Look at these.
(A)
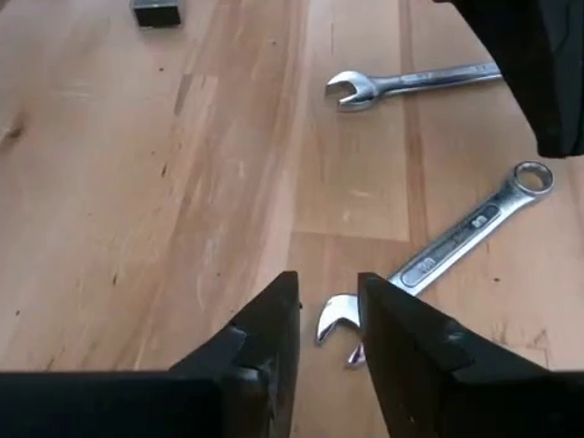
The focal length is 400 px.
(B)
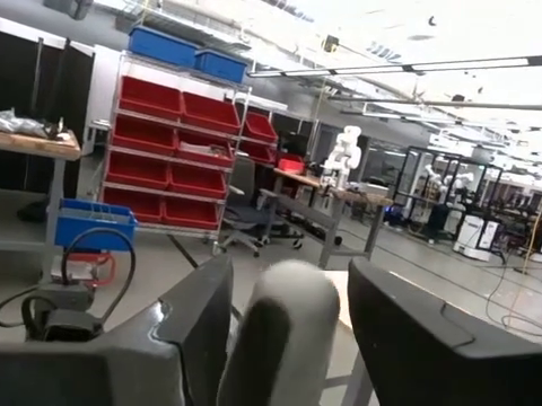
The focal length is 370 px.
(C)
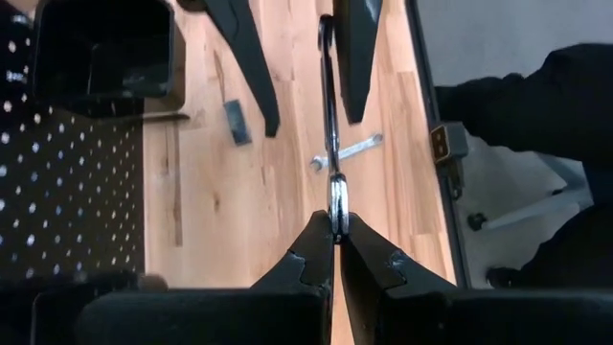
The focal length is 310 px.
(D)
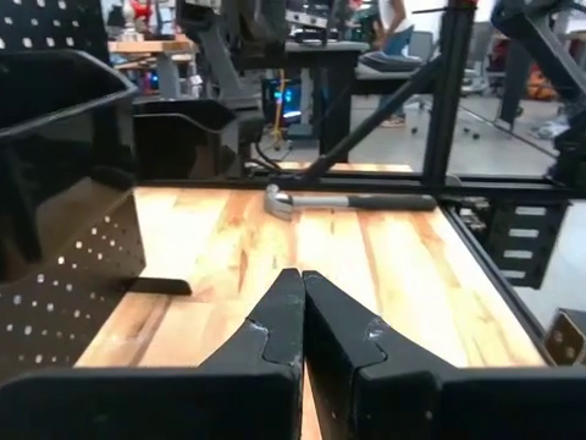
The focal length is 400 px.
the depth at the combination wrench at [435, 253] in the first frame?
14.4 centimetres
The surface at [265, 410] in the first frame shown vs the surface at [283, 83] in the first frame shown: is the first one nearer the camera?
yep
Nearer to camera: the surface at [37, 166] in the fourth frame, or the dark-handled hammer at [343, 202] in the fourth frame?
the surface at [37, 166] in the fourth frame
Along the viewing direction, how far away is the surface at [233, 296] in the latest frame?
46.8 centimetres
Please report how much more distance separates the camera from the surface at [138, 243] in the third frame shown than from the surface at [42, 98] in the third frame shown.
15.6 centimetres
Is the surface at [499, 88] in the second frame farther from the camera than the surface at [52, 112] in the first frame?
yep
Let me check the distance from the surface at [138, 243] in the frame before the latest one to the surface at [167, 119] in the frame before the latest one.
18.4 centimetres
